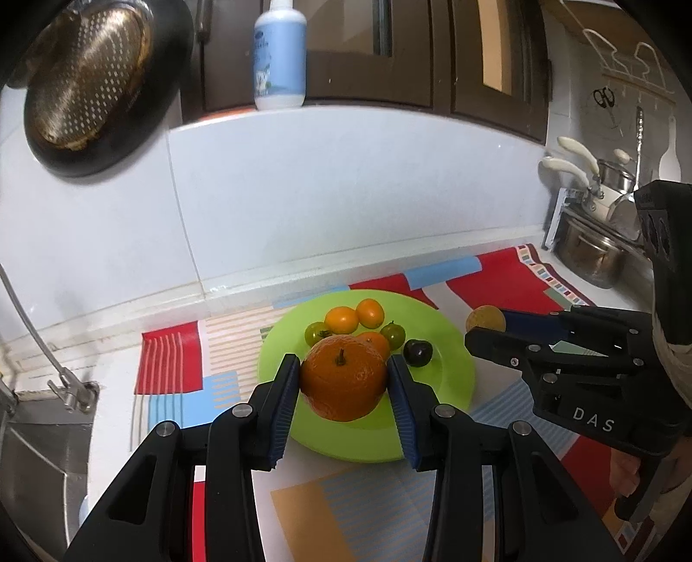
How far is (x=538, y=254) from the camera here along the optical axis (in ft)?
1.61

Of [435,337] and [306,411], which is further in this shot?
[435,337]

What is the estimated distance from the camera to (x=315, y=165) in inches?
10.77

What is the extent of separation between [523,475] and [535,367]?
66 millimetres

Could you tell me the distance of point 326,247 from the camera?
0.34m

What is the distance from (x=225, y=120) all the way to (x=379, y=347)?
0.907ft

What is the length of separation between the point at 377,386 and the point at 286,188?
24.4 cm

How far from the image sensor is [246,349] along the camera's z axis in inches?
11.25

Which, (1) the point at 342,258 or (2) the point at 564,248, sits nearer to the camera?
(1) the point at 342,258

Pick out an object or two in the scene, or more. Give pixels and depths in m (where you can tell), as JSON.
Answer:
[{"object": "sink", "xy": [43, 445]}, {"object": "dark plum", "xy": [417, 352], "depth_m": 0.251}, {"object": "green plate", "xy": [454, 345], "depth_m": 0.268}]

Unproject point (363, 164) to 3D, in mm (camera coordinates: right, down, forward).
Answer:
(24, -154, 292)

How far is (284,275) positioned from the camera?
1.101 ft

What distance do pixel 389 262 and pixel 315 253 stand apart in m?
0.11

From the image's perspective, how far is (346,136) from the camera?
0.867 ft

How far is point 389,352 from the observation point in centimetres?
25.4

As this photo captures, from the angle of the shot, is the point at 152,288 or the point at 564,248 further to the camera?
the point at 564,248

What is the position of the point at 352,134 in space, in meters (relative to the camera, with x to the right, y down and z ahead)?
(0.011, -0.182, 0.265)

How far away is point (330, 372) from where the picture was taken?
0.343 ft
